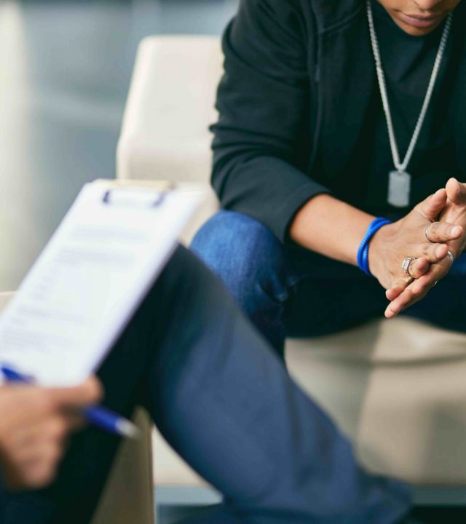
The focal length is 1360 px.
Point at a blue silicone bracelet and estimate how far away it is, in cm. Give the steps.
Pixel: (365, 244)
Endpoints: (360, 268), (379, 217)
Size in pixels = sqrt((379 - 360)^2 + (268 - 217)^2) = 54 px
True size ≈ 6.8 cm
Depth = focal length * true size / size in pixels = 1360 * 6.8 / 54 = 171.3 cm
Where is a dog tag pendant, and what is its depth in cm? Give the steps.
Pixel: (399, 188)
Endpoints: (399, 171), (399, 207)
Size in pixels = 207 - 171 = 36 px
True size ≈ 4.7 cm
Depth = focal length * true size / size in pixels = 1360 * 4.7 / 36 = 177.6 cm
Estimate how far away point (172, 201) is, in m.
1.286
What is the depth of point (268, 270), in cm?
166.9
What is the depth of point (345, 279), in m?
1.764
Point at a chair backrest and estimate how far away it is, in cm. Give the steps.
Pixel: (170, 109)
Endpoints: (156, 177), (186, 36)
Size in pixels = sqrt((186 - 156)^2 + (177 - 36)^2) = 144 px
True size ≈ 21.8 cm
Depth = focal length * true size / size in pixels = 1360 * 21.8 / 144 = 205.9 cm
